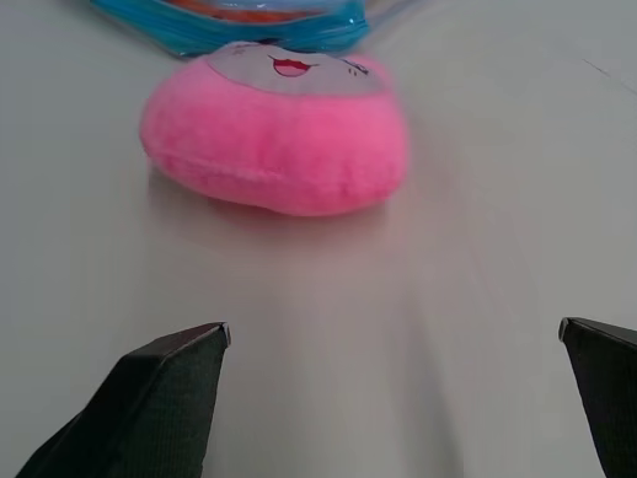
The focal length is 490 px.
From the image, the width of the pink plush toy is estimated at 5.7 cm.
From one end to the other, the pink plush toy is roughly 9.4 cm.
